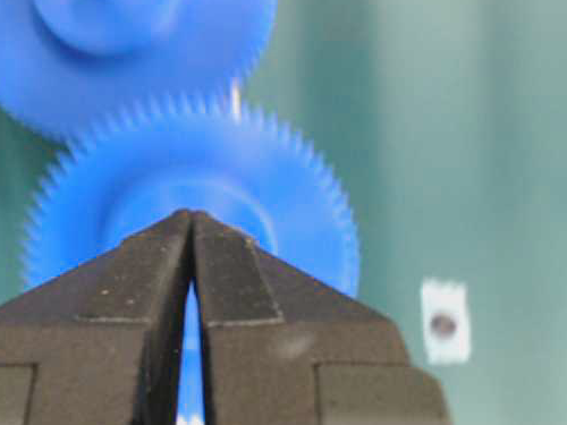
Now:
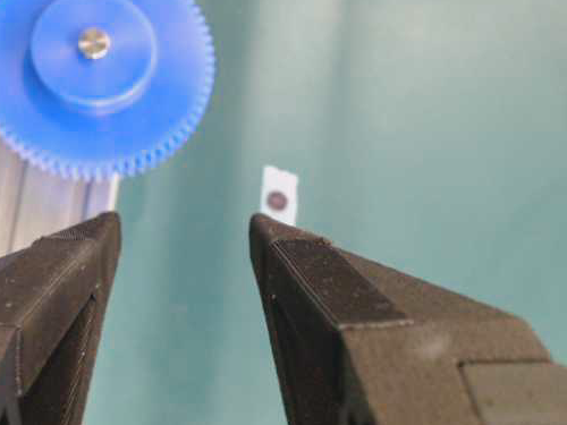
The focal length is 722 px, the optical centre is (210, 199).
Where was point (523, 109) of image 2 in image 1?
out of view
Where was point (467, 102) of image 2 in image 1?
out of view
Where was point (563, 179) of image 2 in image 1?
out of view
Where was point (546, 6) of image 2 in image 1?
out of view
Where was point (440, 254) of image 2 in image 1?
out of view
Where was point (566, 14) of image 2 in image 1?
out of view
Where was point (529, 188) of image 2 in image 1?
out of view
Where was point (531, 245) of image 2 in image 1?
out of view
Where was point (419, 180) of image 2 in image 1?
out of view
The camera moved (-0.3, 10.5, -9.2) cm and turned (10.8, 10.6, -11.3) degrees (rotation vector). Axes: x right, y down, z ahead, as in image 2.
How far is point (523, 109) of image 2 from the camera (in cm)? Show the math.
Same point in image 1: out of view, so can't triangulate
Depth by eye: about 40.2 cm
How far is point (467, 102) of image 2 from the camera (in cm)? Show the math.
Same point in image 1: out of view, so can't triangulate
Depth by eye: about 39.8 cm
